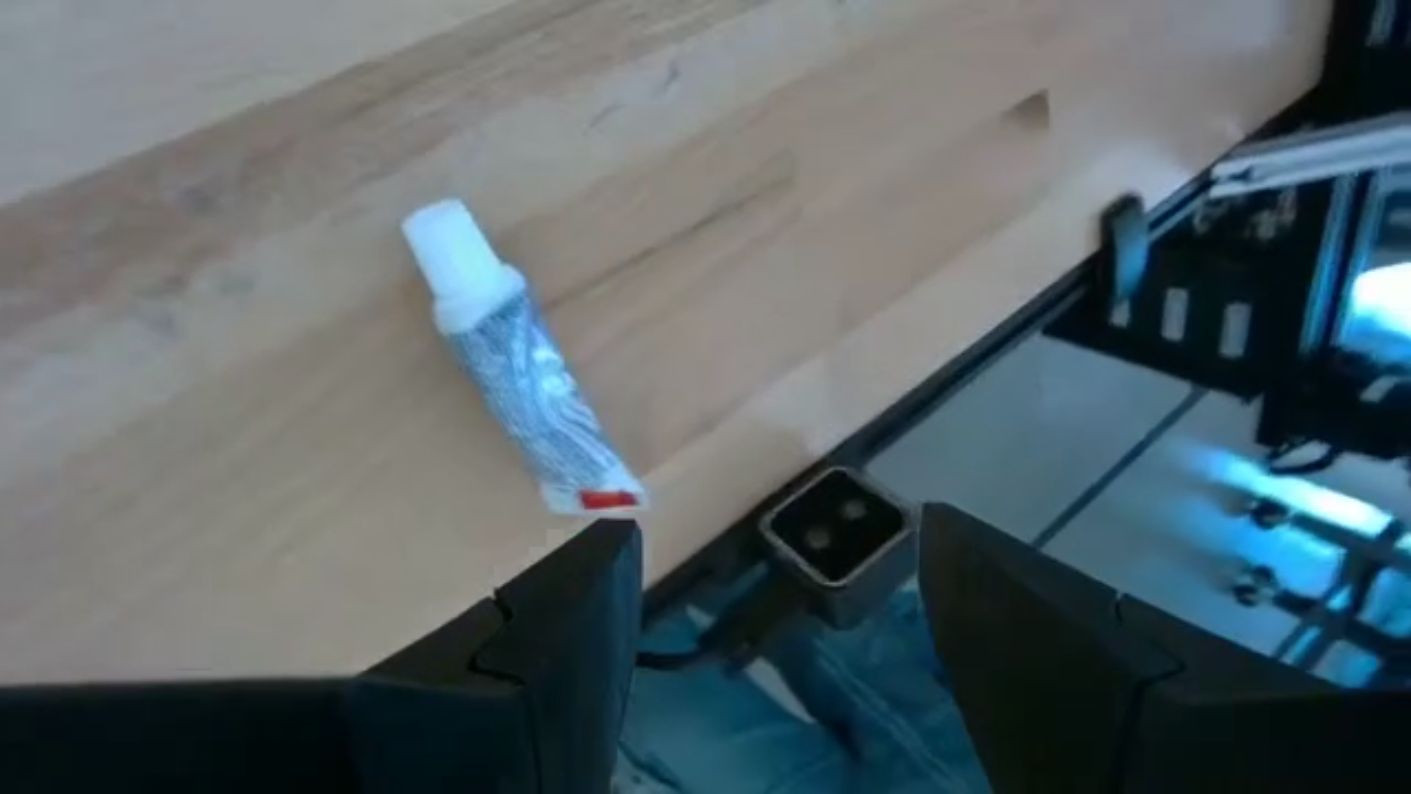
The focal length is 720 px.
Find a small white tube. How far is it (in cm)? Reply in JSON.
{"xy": [492, 327], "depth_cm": 17.4}
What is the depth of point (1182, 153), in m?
0.362
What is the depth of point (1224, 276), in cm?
51.4
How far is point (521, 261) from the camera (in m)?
0.194
